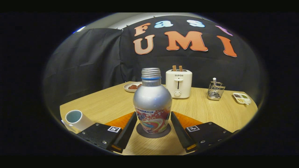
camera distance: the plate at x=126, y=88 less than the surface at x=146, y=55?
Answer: Yep.
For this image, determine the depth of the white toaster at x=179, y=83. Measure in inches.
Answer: 13.8 inches.
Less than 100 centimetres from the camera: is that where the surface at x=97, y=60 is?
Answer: Yep.
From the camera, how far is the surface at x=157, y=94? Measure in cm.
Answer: 10.7 centimetres.
